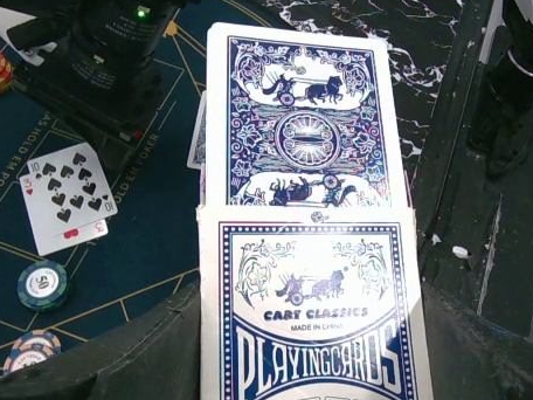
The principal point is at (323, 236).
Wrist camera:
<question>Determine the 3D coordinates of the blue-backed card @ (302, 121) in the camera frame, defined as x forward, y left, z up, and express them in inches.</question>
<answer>(6.0, 0.3, 1.5)</answer>
